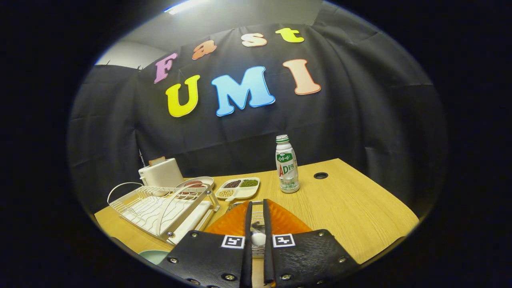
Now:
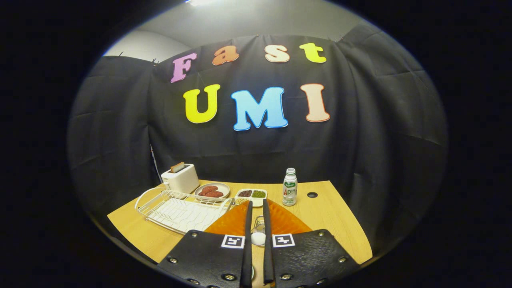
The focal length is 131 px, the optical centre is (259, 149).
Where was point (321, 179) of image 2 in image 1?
[328, 158]
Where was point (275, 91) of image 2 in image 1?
[255, 70]
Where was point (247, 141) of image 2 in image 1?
[233, 125]
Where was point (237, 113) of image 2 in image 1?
[219, 98]
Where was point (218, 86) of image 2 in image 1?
[198, 76]
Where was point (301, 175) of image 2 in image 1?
[301, 155]
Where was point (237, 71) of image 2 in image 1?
[216, 61]
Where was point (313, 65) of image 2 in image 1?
[292, 45]
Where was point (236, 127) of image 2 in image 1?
[219, 112]
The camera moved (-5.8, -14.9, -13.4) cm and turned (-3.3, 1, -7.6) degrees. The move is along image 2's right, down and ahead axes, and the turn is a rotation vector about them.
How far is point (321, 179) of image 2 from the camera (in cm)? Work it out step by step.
Match in image 1: (328, 158)
Lens distortion: too large to triangulate
Depth by eye: about 82.5 cm
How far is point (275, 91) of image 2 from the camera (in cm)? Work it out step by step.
Match in image 1: (255, 70)
Lens distortion: too large to triangulate
Depth by eye: about 74.6 cm
